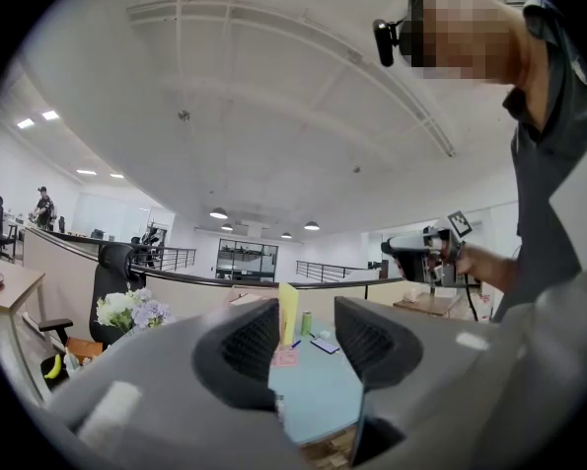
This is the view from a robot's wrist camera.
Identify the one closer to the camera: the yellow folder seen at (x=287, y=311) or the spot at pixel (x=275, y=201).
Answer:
The yellow folder seen at (x=287, y=311)
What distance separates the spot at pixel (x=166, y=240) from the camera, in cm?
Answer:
442.2 cm
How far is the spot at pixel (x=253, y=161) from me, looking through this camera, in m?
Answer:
3.630 m
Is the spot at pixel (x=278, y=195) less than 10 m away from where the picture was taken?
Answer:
Yes
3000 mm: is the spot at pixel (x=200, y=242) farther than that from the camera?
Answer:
Yes
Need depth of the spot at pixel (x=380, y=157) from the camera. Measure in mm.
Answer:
2914 mm
